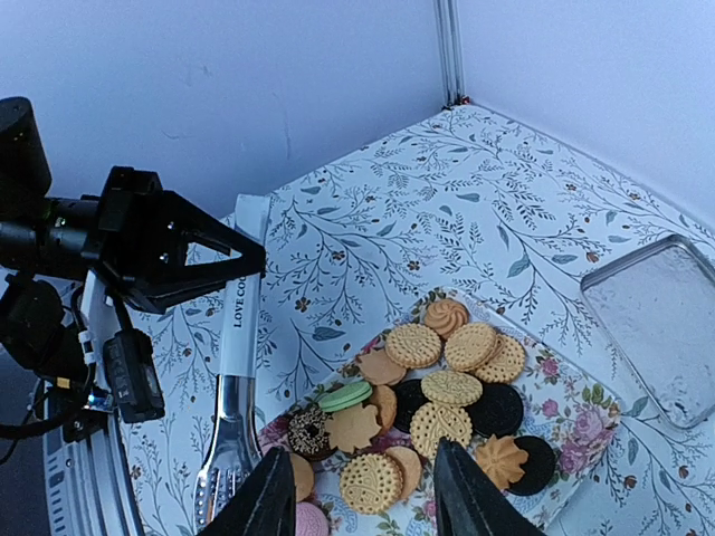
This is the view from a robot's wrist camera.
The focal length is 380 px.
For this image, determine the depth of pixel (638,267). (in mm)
337 mm.
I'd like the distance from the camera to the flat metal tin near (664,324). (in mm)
286 mm.
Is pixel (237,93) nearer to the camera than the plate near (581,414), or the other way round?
The plate near (581,414).
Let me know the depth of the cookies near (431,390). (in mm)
270 mm.
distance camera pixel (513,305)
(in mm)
348 mm.
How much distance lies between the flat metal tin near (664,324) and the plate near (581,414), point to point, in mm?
137 mm.
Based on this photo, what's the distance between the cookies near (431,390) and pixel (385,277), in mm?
159 mm.
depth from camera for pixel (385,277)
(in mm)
405 mm.
